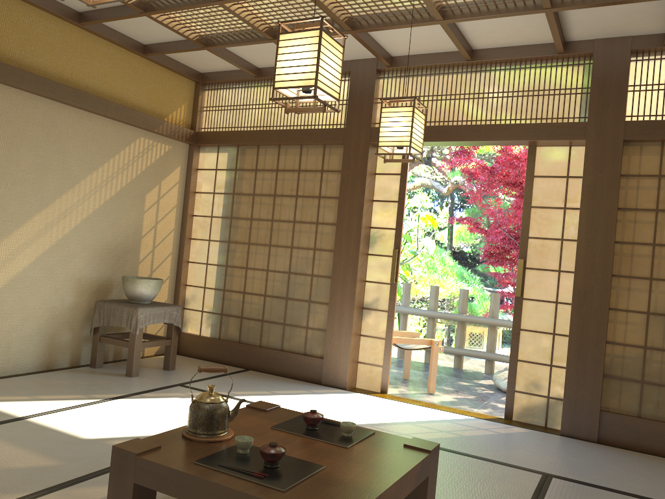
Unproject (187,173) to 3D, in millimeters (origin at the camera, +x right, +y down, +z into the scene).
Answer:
(-1548, -814, 6143)

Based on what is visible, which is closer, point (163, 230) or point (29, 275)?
point (29, 275)

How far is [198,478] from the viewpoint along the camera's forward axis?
2.02 meters

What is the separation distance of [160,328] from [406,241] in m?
6.15

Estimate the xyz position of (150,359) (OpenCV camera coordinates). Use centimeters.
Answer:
(-178, 108, 563)

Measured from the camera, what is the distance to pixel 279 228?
567 centimetres

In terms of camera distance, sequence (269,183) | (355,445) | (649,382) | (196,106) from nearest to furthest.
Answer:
(355,445), (649,382), (269,183), (196,106)

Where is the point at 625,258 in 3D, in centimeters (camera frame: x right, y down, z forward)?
(216, 7, 426)

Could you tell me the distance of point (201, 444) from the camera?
2.36 meters

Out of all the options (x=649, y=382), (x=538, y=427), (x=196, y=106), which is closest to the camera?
(x=649, y=382)

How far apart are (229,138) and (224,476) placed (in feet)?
14.4

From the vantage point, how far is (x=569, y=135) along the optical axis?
4.40 m

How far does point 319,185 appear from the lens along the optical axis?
549 centimetres

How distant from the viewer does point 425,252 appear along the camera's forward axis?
11069mm

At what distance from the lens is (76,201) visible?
16.3 feet

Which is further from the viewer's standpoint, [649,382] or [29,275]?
[29,275]

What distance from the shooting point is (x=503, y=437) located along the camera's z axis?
4.08m

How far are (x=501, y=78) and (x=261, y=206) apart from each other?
2546 mm

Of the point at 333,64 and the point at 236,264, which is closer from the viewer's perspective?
the point at 333,64

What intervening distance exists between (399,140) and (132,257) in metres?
3.23

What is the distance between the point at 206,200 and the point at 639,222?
4.08m

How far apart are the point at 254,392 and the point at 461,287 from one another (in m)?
6.94

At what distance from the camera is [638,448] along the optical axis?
13.5ft
